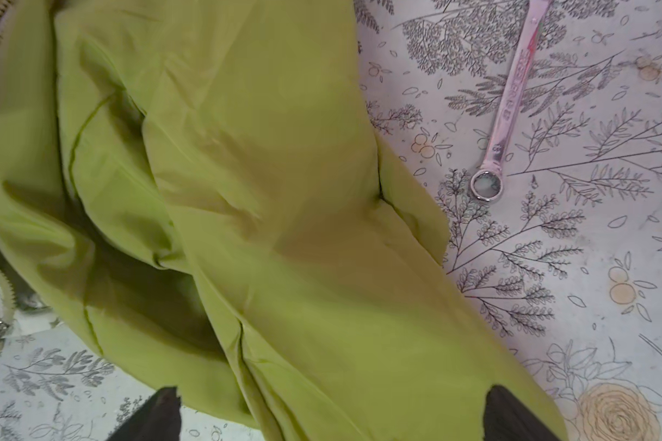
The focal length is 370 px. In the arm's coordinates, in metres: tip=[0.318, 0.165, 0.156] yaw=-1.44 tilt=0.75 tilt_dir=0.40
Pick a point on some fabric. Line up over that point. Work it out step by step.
Fabric: pixel (205, 211)
Spot straight below the gripper: (373, 359)
Gap right in the image ≈ -0.082 m
Gap up in the image ≈ 0.069 m
Image right, in the arm's axes = (cos(yaw), sin(yaw)) = (cos(-1.44), sin(-1.44)) = (0.130, -0.991)
Image up, in the arm's axes = (-sin(yaw), cos(yaw)) = (0.991, 0.130)
Move = gap right × image right + gap up × image up = -0.082 × (0.130, -0.991) + 0.069 × (0.991, 0.130) = (0.058, 0.090) m
Goal = tip + move = (0.318, 0.165) + (0.058, 0.090) = (0.376, 0.255) m
Length of the move = √(0.058² + 0.090²) = 0.107 m
Lined up already (within 0.02 m)? 0.107 ≥ 0.02, so no
